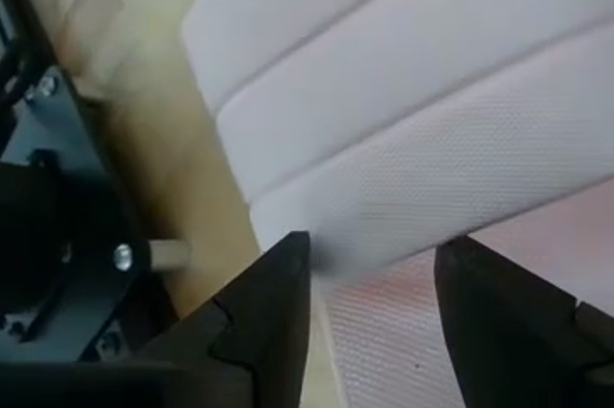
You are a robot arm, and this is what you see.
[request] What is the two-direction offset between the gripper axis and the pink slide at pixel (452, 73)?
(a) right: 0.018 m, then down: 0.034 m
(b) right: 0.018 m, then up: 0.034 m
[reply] b
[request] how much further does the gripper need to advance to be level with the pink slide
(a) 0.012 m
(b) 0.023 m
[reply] a
